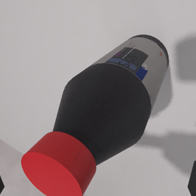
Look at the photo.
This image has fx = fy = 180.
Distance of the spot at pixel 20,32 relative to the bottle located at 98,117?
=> Approximately 230 millimeters.
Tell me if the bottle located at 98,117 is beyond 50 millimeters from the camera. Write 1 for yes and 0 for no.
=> 1
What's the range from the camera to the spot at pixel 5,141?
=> Approximately 438 millimeters.
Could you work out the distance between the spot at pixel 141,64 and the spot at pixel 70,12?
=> Approximately 134 millimeters.
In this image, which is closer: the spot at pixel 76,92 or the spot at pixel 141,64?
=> The spot at pixel 76,92.
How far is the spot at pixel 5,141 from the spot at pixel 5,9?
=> Approximately 299 millimeters.
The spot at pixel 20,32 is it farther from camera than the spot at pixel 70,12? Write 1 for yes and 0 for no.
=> 1
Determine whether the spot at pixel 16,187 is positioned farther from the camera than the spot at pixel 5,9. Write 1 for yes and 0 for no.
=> 1
